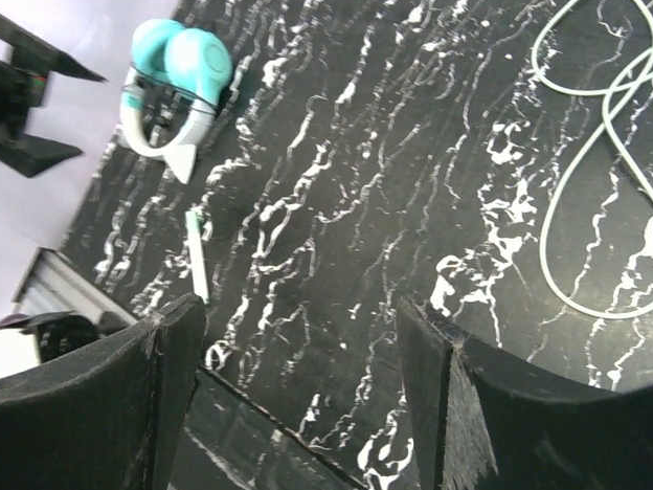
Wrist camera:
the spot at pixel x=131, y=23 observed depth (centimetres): 69.9
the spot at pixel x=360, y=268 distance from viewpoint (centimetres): 44.7
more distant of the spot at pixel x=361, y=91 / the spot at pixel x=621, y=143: spot at pixel x=361, y=91
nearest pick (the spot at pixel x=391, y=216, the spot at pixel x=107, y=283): spot at pixel x=391, y=216
